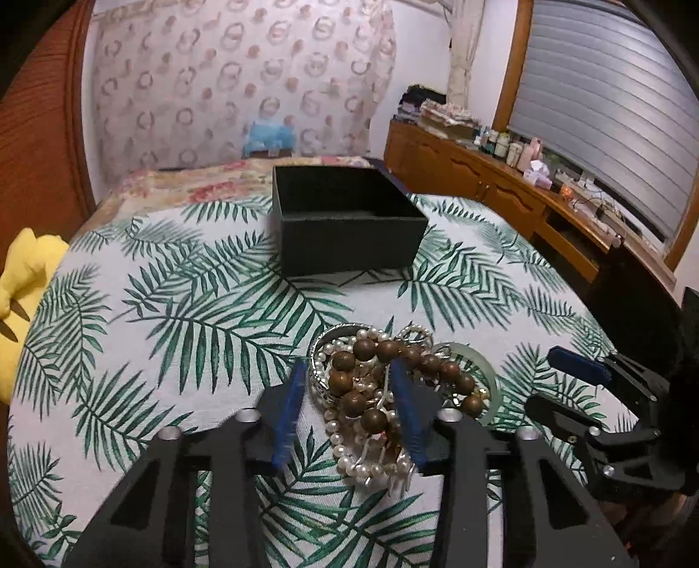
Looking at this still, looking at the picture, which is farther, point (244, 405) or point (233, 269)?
point (233, 269)

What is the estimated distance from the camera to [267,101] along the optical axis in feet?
4.94

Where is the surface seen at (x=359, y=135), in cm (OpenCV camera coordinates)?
(8.1, -130.7, 189.4)

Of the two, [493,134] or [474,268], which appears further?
[493,134]

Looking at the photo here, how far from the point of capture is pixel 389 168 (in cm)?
210.2

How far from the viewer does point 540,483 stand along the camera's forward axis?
0.04 meters

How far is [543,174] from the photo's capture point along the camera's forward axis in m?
1.02

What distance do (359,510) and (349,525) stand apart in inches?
0.42

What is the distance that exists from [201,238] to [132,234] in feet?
0.35

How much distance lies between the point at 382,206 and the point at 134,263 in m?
0.28

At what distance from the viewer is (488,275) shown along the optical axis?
0.925 feet

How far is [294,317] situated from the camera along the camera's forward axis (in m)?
0.20

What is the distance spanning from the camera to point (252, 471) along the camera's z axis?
0.06m

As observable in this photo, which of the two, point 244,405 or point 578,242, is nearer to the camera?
point 244,405

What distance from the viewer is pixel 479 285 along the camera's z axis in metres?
0.27

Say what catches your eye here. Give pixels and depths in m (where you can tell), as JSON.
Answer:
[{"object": "window blind", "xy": [612, 105]}, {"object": "yellow plush", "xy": [22, 280]}, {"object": "wooden cabinet", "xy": [481, 184], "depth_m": 1.282}]

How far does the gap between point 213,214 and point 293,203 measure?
10.0 centimetres

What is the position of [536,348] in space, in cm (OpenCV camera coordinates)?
(18.3, 5.0, 21.3)
